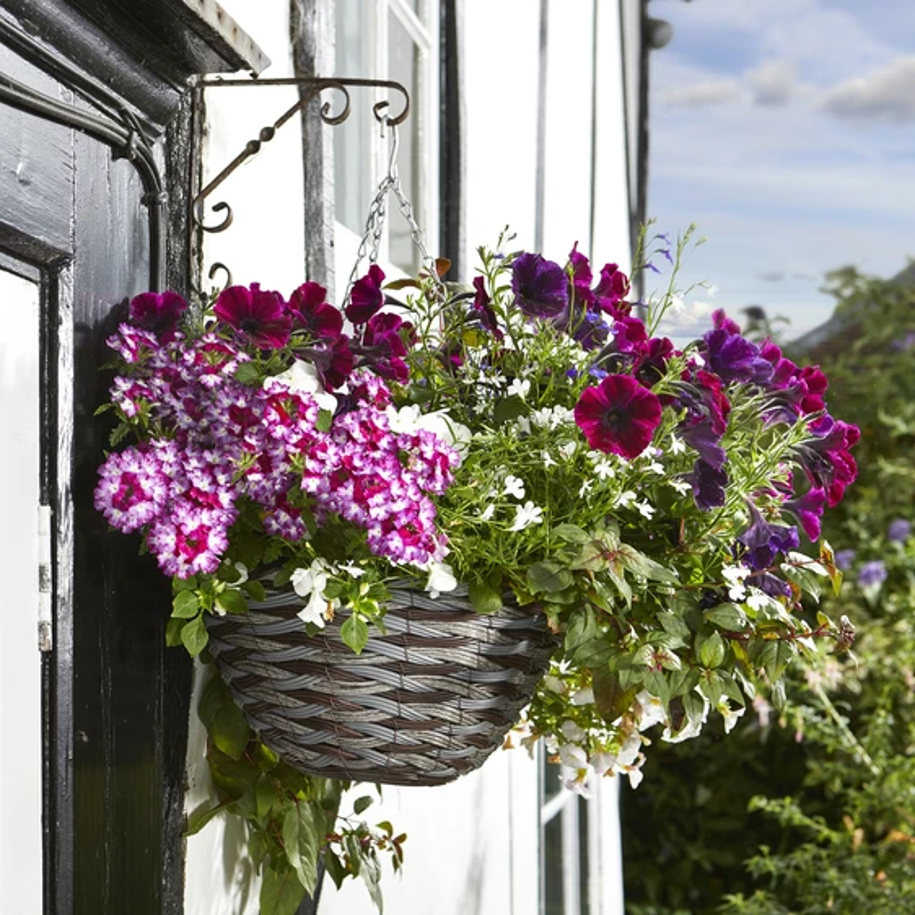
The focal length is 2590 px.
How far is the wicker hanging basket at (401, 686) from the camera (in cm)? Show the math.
Opposite edges: (208, 649), (554, 649)
Real size ≈ 33.7 cm
Size in pixels = 554 - 208 = 346 px
Depth = focal length × real size / size in pixels = 2590 × 33.7 / 346 = 252.3 cm
